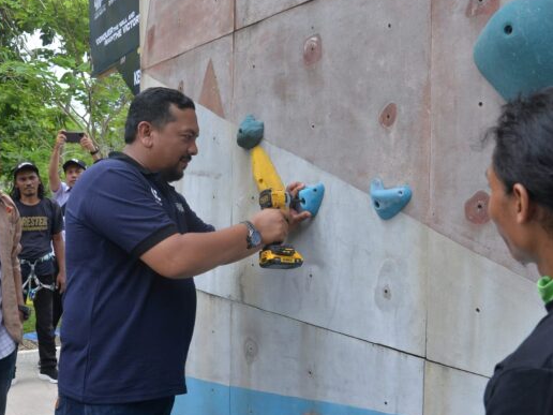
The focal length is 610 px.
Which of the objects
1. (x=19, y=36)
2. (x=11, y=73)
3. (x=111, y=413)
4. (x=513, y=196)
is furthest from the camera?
(x=19, y=36)

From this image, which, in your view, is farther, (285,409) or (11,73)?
(11,73)

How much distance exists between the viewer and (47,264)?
607cm

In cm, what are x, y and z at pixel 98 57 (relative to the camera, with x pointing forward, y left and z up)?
(570, 164, 138)

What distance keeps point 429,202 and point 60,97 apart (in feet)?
27.9

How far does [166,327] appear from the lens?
90.7 inches

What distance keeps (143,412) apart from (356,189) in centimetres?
114

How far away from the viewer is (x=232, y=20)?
115 inches

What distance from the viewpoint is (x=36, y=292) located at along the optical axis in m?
6.05

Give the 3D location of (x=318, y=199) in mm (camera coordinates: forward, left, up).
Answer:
(2354, -163, 29)

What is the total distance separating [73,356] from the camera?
231 centimetres

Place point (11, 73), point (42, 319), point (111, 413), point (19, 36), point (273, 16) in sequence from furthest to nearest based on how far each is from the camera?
point (19, 36) > point (11, 73) > point (42, 319) > point (273, 16) > point (111, 413)

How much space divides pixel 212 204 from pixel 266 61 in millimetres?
808

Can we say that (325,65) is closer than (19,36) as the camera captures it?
Yes

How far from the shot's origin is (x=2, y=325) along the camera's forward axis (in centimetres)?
319

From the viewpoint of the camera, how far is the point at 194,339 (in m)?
3.30

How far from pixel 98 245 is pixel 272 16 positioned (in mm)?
1211

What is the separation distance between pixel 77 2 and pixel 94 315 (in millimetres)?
8757

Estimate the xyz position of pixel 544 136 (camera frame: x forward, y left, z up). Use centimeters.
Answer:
(97, -43, 11)

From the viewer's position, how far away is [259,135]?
2672 mm

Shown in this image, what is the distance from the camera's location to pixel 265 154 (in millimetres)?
2668

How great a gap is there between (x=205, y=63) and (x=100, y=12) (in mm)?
2851
